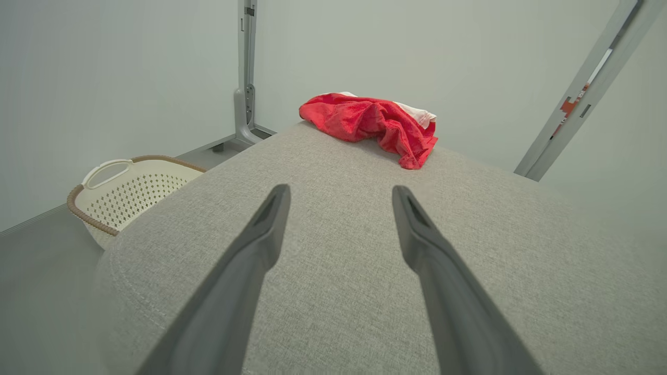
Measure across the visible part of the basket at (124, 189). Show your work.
Actual size ≈ 24.3 cm
Endpoints: (83, 222), (166, 156)
Size in the image = √((166 - 83)² + (222 - 156)²) = 106 px
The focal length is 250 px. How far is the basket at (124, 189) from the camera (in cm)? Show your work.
Distance from the camera = focal length · actual size / size in the image = 250 · 24.3 / 106 = 57.3 cm
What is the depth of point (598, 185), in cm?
67.2
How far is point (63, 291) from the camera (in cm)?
49.0
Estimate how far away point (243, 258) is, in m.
0.071
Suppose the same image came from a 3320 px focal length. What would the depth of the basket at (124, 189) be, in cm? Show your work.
Distance from the camera = focal length · actual size / size in the image = 3320 · 24.3 / 106 = 761.1 cm
